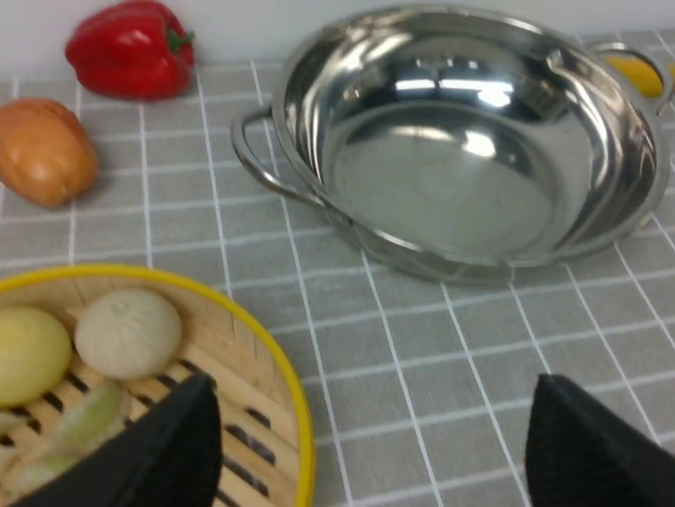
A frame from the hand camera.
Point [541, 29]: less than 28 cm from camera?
no
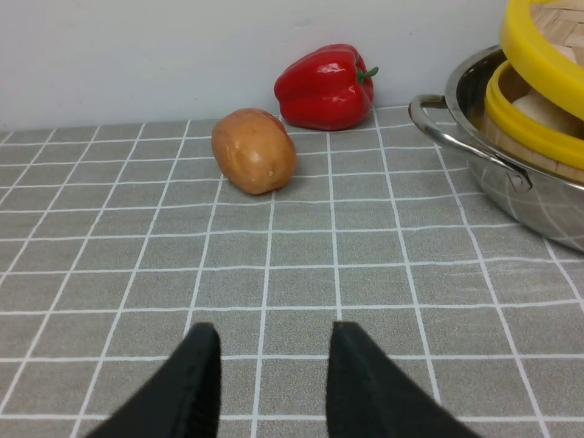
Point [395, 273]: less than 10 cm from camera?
no
